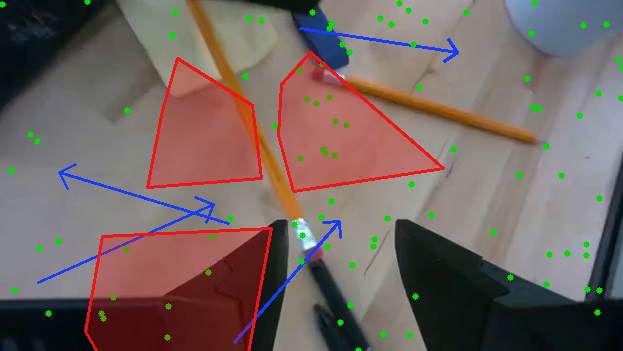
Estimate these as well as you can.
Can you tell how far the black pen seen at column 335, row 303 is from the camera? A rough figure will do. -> 173 millimeters
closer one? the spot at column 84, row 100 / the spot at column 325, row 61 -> The spot at column 84, row 100
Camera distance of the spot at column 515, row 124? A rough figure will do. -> 247 millimeters
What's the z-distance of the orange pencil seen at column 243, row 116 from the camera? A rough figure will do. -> 191 millimeters
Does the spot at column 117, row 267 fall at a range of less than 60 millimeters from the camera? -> No
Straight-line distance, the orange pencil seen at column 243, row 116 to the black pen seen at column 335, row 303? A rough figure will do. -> 120 millimeters
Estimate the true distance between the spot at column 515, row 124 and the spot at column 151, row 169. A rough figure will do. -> 262 millimeters
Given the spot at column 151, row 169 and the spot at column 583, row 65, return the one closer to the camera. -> The spot at column 151, row 169
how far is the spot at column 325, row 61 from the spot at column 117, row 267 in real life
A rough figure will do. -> 169 millimeters
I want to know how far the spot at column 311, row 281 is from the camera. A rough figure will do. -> 179 millimeters
